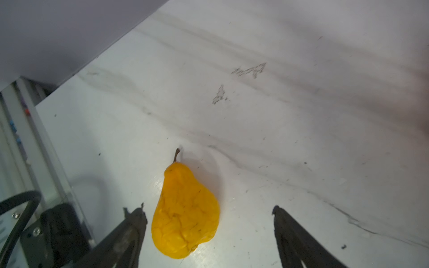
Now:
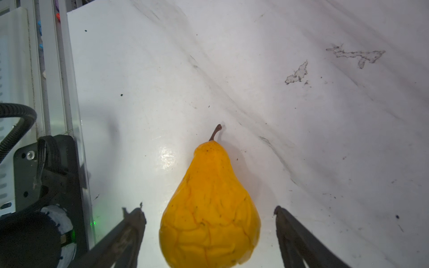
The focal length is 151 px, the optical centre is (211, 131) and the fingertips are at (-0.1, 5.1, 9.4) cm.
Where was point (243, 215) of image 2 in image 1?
[198, 200]
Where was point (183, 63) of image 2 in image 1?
[140, 114]
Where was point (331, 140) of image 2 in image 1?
[253, 130]
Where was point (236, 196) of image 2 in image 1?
[193, 191]
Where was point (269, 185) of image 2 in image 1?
[224, 176]
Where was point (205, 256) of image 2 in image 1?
[180, 234]
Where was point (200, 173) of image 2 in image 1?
[168, 187]
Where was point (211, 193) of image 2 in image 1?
[176, 196]
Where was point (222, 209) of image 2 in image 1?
[185, 202]
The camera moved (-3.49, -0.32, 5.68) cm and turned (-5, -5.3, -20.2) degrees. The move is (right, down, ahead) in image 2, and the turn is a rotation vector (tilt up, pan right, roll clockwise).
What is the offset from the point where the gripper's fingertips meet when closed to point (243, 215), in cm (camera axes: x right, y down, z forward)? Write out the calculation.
Same point in image 1: (198, 200)
Lens distortion: small
With the camera's turn undone = (198, 200) rotated by (5, 5.3, 20.2) degrees = (192, 178)
Parallax in x = 192 − 243 = -51 px
Pixels from centre = 192 − 211 = -19 px
Depth = (focal length × move right − pixels from centre × move ahead) / parallax = (151 × (-3.49) − (-19) × 5.68) / (-51) = (-526.99 − (-107.92)) / (-51) = -419.07 / (-51) = 8.2 cm
Right of the camera ≈ 1.8 cm
Down from the camera ≈ 4.3 cm
From the fingertips = (right, down, depth) − fingertips = (1.8, 4.3, 8.2) − (-0.1, 5.1, 9.4) = (1.9, -0.8, -1.2) cm
Between the fingers? maybe
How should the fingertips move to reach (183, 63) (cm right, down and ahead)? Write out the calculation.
Same point in image 1: (140, 114)
Lens distortion: small, but non-square pixels can throw off triangulation
Estimated depth ≈ 16.5 cm
Right of the camera ≈ -3.0 cm
Down from the camera ≈ -7.0 cm
From the fingertips = (right, down, depth) − fingertips = (-3.0, -7.0, 16.5) − (-0.1, 5.1, 9.4) = (-2.9, -12.1, 7.1) cm
Between the fingers? no
